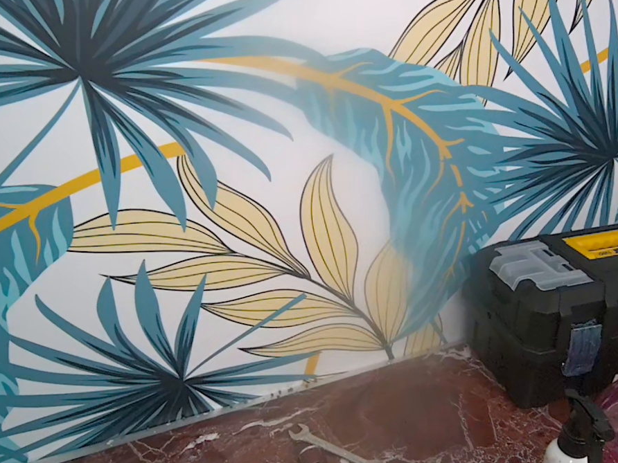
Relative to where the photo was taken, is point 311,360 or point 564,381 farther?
point 311,360

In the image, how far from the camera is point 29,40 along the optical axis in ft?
1.75

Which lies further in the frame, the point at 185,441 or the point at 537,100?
the point at 537,100

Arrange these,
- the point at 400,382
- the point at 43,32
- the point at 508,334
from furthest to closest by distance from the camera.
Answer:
1. the point at 400,382
2. the point at 508,334
3. the point at 43,32

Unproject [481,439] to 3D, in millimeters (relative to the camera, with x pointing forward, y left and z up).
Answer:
(615, -245, -278)

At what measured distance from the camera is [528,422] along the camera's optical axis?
63.7 centimetres

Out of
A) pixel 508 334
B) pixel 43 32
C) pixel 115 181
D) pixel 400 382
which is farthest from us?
pixel 400 382

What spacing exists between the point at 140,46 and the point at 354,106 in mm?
269

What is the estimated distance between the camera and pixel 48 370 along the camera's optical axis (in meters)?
0.65

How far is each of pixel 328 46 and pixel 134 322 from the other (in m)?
0.43

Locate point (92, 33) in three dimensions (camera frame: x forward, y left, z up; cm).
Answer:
(54.7, 22.9, 19.3)

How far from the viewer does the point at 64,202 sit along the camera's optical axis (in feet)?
1.93

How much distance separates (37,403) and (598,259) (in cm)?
83.2

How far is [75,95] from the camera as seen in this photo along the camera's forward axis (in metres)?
0.56

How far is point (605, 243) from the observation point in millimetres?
710

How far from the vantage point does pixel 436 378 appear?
2.408 feet

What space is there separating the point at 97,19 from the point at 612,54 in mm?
737

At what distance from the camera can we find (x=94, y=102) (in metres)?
0.57

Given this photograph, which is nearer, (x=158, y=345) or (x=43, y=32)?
(x=43, y=32)

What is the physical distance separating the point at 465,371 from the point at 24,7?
729 mm

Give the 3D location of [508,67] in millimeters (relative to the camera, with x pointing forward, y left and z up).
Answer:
(709, -299, 224)

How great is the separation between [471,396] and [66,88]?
2.176 feet

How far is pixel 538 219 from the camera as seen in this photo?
815 millimetres
